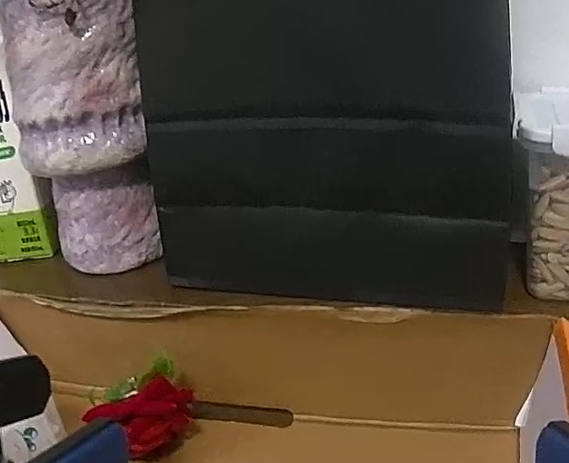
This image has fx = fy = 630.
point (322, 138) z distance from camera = 15.9 inches.
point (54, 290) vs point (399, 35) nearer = Point (399, 35).
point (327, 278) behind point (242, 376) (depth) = 4.5 inches.
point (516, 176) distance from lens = 15.3 inches.
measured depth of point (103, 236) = 19.9 inches.
